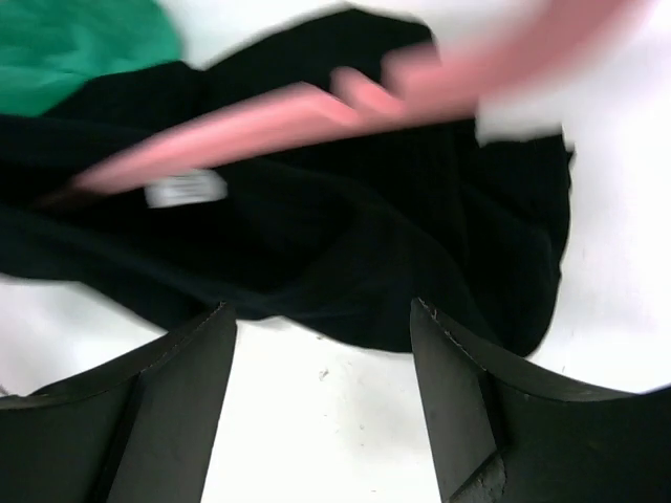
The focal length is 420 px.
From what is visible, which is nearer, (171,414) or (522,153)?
(171,414)

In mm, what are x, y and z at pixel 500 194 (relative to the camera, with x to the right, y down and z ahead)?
(88, -32, 223)

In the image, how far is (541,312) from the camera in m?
0.218

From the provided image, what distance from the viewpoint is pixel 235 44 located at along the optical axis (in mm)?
396

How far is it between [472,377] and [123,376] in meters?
0.068

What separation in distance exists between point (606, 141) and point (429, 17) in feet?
0.508

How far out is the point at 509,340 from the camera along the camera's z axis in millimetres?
217

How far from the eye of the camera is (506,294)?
0.217 meters

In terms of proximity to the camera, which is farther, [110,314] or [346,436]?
[110,314]

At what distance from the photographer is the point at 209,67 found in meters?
0.378

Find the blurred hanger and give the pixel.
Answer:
(315, 110)

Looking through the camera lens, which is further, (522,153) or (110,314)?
(110,314)

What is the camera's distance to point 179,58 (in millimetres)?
418

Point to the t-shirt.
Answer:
(367, 241)

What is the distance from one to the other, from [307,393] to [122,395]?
253mm

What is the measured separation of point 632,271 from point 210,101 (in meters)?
0.333

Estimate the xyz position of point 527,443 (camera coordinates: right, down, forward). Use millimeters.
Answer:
(27, 27, 58)

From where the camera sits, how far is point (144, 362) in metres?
0.090

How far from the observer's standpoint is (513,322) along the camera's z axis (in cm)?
21.7
